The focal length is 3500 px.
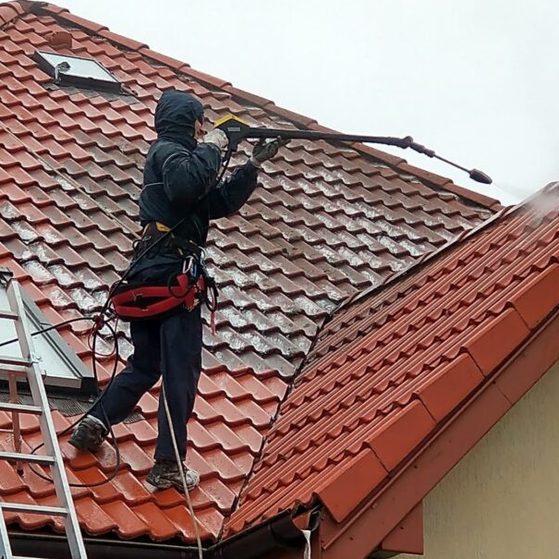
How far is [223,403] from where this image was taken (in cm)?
1887

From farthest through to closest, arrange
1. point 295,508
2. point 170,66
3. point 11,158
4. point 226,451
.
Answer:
1. point 170,66
2. point 11,158
3. point 226,451
4. point 295,508

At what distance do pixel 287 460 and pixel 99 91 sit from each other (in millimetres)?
9389

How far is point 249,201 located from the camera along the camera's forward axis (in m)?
24.0

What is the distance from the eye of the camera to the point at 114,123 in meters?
24.9

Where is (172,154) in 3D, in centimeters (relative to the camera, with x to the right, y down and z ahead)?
(-54, -62, 1748)

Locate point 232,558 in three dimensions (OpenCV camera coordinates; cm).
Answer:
(-21, 125, 1560)

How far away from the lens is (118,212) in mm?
22422

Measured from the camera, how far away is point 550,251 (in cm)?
1723

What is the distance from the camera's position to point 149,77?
27.2m

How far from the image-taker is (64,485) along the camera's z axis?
1520 centimetres

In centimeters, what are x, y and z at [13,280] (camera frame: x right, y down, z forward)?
(-131, 0, 1716)

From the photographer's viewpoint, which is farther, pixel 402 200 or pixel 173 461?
pixel 402 200

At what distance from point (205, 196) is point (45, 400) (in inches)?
92.6

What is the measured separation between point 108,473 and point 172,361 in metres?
0.64

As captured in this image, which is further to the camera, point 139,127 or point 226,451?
point 139,127

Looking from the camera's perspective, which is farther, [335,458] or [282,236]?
[282,236]

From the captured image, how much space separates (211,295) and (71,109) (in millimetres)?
3749

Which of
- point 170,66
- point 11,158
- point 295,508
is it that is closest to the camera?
point 295,508

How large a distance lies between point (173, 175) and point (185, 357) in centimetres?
90

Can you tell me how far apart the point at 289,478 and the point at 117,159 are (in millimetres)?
7948

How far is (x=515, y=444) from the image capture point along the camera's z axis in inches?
645

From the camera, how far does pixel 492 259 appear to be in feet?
62.5
